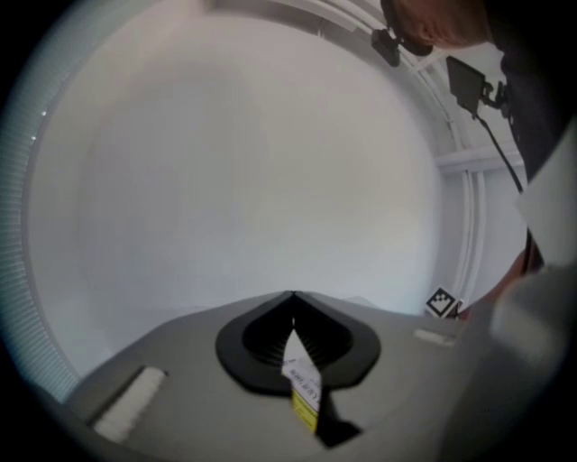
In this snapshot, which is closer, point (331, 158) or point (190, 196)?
point (190, 196)

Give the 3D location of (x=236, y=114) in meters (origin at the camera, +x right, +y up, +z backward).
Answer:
(-0.144, 0.316, -0.291)

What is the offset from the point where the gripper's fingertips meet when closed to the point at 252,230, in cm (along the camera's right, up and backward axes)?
(-10.4, 5.1, -24.0)

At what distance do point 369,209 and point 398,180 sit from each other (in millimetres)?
226

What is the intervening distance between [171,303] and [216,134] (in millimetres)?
444

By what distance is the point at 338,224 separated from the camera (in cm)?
42.2

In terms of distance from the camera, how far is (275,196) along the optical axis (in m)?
0.354

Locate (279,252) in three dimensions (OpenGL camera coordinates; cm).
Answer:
(-2.9, -6.3, -37.5)

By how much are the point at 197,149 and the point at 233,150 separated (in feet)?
0.286

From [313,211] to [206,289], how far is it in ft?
1.200

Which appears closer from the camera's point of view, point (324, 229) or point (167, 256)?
point (167, 256)

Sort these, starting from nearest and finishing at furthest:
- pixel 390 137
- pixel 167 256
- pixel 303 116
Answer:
pixel 167 256
pixel 303 116
pixel 390 137

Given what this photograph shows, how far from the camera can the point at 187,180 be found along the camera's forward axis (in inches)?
10.27

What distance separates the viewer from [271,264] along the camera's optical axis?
1.227ft

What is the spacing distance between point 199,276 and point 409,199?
0.848m

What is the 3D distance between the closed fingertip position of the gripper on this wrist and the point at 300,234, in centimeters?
28.1

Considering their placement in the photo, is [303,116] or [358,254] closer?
[303,116]

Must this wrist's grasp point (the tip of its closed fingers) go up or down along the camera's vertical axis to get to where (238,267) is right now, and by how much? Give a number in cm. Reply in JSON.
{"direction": "down", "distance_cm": 4.9}

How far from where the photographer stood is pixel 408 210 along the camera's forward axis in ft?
1.675

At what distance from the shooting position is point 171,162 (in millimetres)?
233

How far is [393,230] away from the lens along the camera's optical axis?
50.0 cm

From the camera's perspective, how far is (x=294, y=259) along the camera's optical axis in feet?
1.281

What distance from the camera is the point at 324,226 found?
1.335 ft

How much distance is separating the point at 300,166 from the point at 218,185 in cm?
22.4

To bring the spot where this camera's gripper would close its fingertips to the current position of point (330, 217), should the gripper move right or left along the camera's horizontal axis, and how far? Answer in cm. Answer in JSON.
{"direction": "right", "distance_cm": 11.9}

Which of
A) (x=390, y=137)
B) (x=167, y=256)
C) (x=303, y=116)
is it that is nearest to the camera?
(x=167, y=256)

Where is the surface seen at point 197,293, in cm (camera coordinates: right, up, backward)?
(-23.8, -16.7, -29.6)
